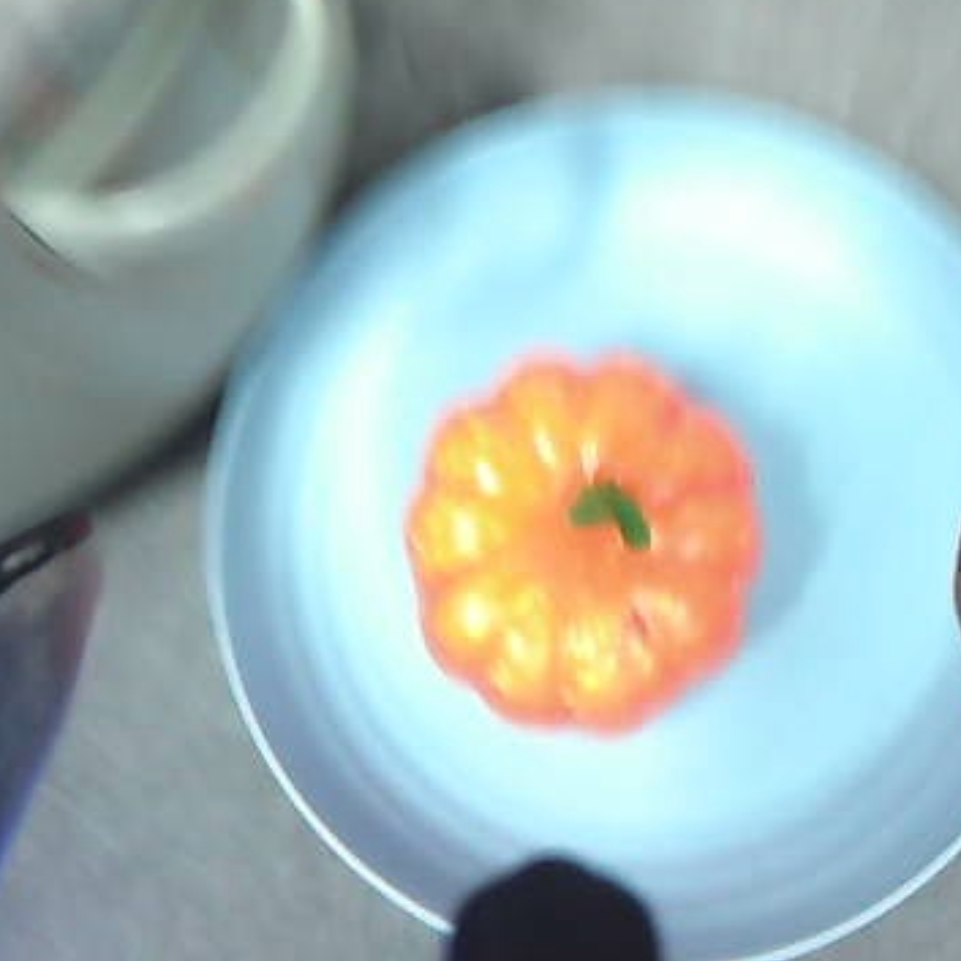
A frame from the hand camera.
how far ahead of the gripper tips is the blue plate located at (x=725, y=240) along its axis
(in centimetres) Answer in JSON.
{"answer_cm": 19.0}
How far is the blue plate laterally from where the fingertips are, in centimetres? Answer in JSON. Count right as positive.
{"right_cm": 5.1}
